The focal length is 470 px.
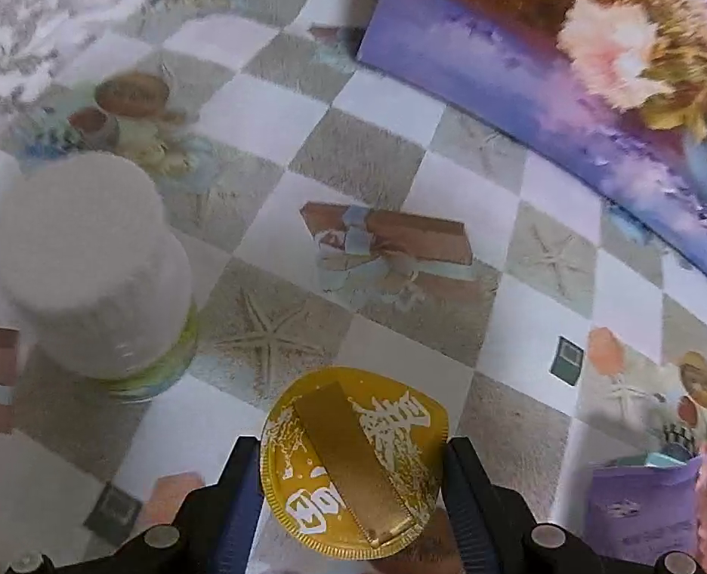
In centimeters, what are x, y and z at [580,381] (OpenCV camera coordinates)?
(12.9, 5.1, 23.7)

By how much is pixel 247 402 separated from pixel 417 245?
0.398ft

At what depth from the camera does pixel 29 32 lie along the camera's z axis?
26.1 centimetres

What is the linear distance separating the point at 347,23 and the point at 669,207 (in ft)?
0.928

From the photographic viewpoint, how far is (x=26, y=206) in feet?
0.333

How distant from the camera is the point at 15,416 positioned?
6.40 inches

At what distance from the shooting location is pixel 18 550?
13.8cm

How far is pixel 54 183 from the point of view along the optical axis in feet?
0.348

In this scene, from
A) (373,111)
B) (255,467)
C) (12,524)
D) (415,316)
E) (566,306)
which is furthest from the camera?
(373,111)

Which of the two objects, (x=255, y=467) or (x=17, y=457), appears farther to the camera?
(x=17, y=457)

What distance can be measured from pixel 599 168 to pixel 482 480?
0.283 m

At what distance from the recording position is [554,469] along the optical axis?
0.212 metres

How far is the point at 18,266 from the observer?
0.311 ft

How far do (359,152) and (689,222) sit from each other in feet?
0.853

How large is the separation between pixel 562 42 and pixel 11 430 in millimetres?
374

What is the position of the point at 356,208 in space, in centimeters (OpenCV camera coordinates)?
(0.1, -4.3, 24.9)

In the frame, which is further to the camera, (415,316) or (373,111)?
(373,111)

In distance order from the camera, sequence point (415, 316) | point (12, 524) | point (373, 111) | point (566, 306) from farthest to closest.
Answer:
point (373, 111) > point (566, 306) > point (415, 316) > point (12, 524)

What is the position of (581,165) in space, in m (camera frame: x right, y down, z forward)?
(0.164, -0.091, 0.300)

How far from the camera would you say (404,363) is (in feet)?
0.715

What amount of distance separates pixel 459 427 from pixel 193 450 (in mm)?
123

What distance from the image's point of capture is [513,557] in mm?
69

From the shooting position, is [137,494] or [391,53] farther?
[391,53]
